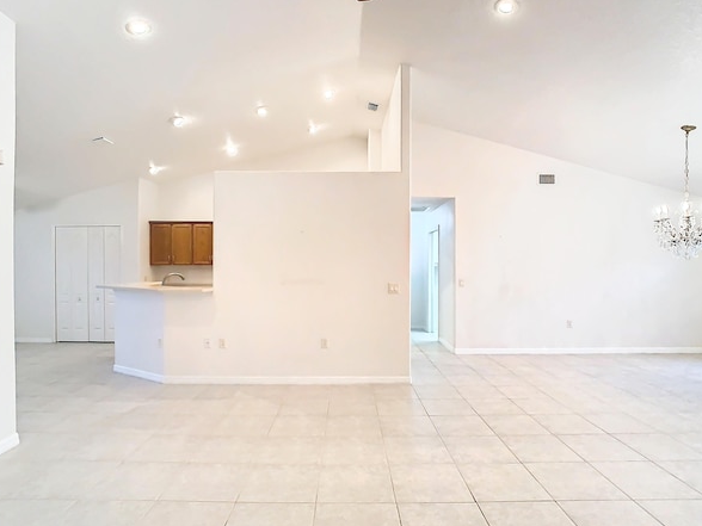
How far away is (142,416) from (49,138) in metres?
3.53

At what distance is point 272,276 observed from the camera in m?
4.87

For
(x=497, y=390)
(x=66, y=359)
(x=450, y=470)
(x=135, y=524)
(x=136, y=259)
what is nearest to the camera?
(x=135, y=524)

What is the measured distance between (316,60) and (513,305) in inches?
173

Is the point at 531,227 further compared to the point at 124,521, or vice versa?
the point at 531,227

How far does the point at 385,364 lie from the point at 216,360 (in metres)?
1.89

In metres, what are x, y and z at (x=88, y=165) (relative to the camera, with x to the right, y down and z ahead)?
(-3.78, -1.41, 6.22)

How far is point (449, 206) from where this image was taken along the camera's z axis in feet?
22.5

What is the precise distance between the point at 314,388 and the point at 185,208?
4.90m

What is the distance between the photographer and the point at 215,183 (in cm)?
486

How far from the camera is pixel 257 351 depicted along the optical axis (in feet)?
16.0

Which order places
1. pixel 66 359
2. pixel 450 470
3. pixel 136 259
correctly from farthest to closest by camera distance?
pixel 136 259
pixel 66 359
pixel 450 470

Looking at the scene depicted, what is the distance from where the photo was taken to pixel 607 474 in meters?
2.75

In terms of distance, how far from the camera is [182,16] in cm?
330

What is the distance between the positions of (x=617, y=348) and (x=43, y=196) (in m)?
9.38

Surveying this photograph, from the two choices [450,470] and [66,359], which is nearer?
[450,470]

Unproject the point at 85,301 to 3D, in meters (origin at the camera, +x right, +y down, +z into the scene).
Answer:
(-4.52, 0.65, 7.34)

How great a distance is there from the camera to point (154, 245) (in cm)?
770

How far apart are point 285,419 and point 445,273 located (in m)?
4.18

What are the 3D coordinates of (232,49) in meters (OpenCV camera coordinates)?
(-1.09, -1.96, 3.97)

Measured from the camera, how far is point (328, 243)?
488 centimetres

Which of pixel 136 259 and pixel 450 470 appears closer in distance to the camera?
pixel 450 470

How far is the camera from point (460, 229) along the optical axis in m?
6.57
